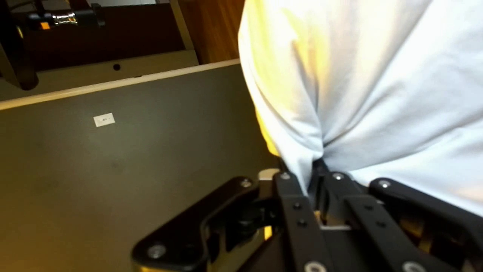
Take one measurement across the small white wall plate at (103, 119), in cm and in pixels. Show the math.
Real size ≈ 12.4 cm
Edge pixels: (95, 122), (113, 117)
Size in pixels = √((113 − 95)² + (122 − 117)²) = 19 px
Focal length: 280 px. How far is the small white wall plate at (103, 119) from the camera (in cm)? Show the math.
Depth = focal length × real size / size in pixels = 280 × 12.4 / 19 = 182.7 cm
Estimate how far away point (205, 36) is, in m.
3.485
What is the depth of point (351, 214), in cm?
9.6
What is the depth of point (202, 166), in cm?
211.1
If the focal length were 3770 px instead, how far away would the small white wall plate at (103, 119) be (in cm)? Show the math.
Depth = focal length × real size / size in pixels = 3770 × 12.4 / 19 = 2460.4 cm
